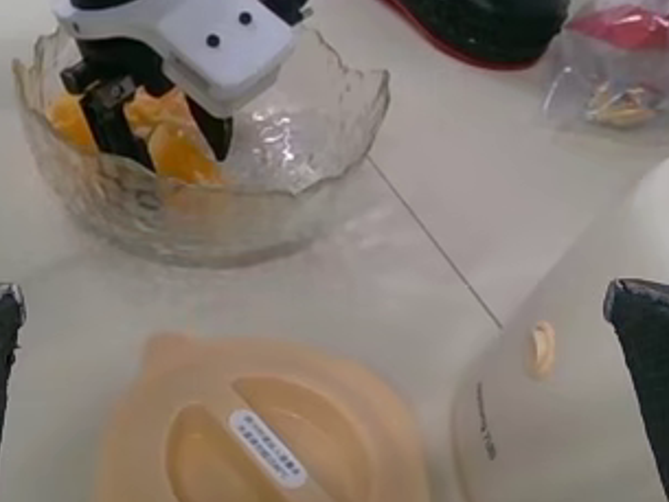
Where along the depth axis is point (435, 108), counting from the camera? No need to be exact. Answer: Roughly 0.62 metres.
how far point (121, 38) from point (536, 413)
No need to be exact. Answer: Somewhere around 0.23 metres.
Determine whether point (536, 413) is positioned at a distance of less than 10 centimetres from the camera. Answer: no
